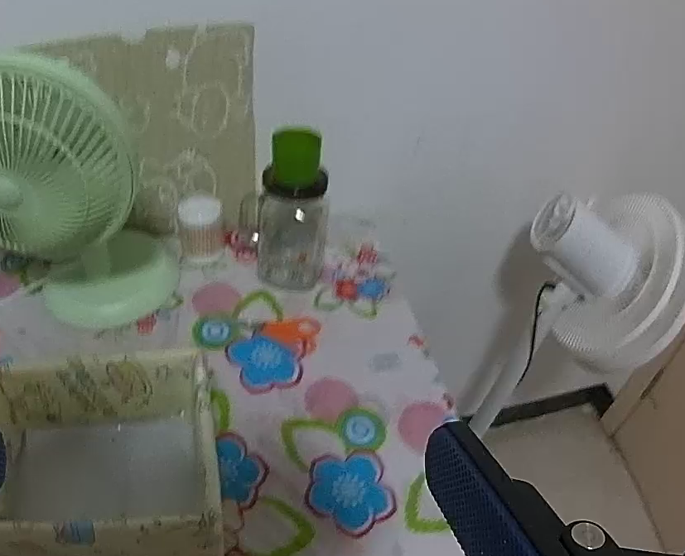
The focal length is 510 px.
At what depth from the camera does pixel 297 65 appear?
0.590 meters

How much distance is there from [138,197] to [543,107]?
24.38 inches

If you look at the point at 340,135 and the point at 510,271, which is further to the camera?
the point at 510,271

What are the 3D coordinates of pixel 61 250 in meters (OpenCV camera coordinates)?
(-0.268, -0.028, 0.437)

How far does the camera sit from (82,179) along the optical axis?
37.3 cm

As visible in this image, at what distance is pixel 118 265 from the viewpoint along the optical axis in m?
0.585

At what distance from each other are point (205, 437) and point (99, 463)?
0.139 metres

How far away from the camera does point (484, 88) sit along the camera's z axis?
2.227 ft

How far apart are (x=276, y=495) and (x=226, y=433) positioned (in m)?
0.080

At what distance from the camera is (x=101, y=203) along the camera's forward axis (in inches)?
15.79

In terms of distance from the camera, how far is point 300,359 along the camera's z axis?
53.8 cm

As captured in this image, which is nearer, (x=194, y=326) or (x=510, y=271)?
(x=194, y=326)

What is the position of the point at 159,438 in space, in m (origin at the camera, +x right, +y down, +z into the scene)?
(-0.164, 0.150, 0.433)

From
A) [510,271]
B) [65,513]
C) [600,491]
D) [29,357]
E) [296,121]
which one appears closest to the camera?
[65,513]

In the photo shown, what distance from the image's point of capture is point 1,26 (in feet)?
1.436

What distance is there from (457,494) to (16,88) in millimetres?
397

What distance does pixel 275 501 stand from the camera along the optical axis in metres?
0.411

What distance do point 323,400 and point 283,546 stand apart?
0.159 meters

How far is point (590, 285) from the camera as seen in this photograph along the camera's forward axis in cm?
71.5

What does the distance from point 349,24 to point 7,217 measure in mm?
448

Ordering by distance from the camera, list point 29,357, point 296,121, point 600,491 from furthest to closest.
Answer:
point 600,491 > point 296,121 > point 29,357

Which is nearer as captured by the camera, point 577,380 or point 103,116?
point 103,116

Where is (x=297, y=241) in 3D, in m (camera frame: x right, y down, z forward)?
(-0.050, -0.041, 0.568)
